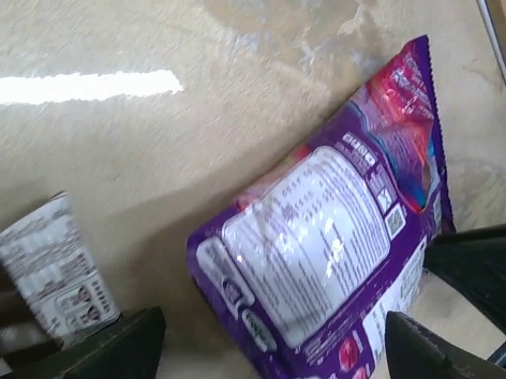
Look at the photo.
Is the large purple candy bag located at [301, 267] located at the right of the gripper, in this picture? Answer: Yep
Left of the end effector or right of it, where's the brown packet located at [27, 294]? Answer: Easy: left.
